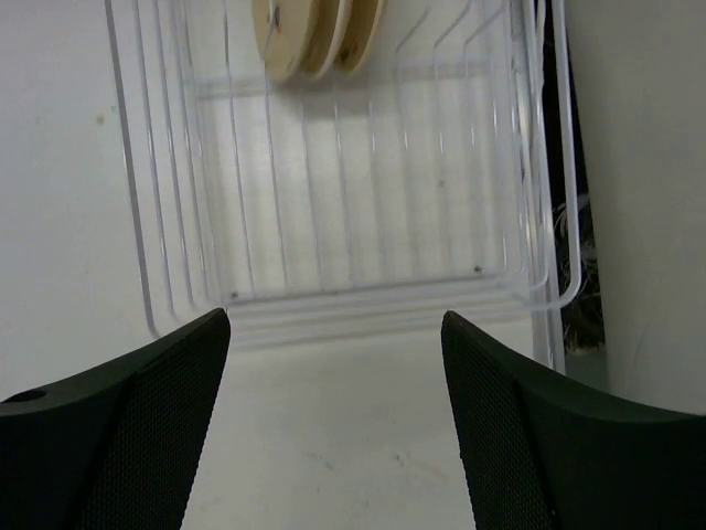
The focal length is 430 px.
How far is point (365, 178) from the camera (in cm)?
40.8
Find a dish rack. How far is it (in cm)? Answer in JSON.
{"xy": [376, 199], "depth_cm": 41.0}
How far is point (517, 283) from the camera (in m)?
0.423
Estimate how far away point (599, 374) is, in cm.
44.8
